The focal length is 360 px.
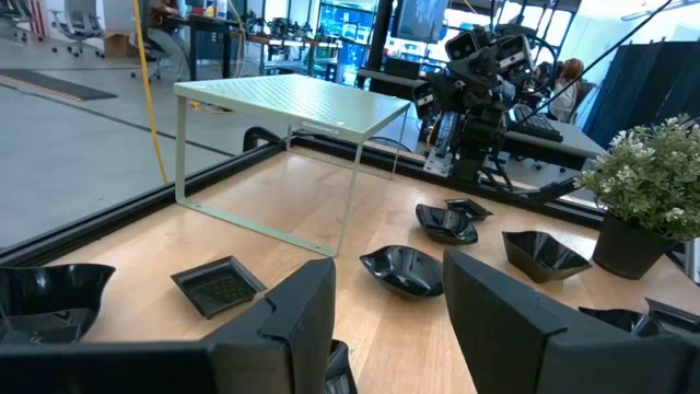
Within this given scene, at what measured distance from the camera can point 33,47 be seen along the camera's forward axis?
5099 millimetres

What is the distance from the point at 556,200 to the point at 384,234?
40.6cm

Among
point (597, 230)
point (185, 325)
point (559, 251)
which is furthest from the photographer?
point (597, 230)

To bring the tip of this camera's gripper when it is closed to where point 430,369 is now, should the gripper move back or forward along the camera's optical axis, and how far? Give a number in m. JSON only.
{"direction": "forward", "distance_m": 0.185}

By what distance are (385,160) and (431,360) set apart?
484mm

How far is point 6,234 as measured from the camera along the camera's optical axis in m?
1.580

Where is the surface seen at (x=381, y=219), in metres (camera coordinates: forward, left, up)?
(0.529, -0.042, -0.028)

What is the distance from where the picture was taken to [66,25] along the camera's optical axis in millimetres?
5020

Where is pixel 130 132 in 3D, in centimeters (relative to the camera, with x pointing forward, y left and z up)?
(295.6, 187.0, 56.9)

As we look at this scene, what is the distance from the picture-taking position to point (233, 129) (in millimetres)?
3537

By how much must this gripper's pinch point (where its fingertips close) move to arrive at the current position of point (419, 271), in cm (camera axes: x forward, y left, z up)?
(28.0, -6.3, -5.9)

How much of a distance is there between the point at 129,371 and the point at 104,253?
1.268ft

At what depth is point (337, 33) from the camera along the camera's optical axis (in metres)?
4.391

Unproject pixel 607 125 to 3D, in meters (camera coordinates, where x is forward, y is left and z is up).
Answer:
(3.782, -2.749, 0.812)

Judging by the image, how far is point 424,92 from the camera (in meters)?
0.574

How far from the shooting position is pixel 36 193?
191.7 centimetres

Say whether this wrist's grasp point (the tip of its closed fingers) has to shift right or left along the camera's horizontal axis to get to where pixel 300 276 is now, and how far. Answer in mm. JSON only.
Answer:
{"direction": "left", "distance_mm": 23}

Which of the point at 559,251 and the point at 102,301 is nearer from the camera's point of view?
the point at 102,301

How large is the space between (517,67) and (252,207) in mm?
414

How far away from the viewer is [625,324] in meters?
0.348

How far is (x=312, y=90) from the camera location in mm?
529

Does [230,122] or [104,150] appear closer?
[104,150]

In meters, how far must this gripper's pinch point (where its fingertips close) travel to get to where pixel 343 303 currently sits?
0.253

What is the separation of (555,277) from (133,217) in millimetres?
508

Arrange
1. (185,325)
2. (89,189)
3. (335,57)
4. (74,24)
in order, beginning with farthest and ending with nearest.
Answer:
1. (74,24)
2. (335,57)
3. (89,189)
4. (185,325)

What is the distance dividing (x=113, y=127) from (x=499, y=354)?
3.657 metres
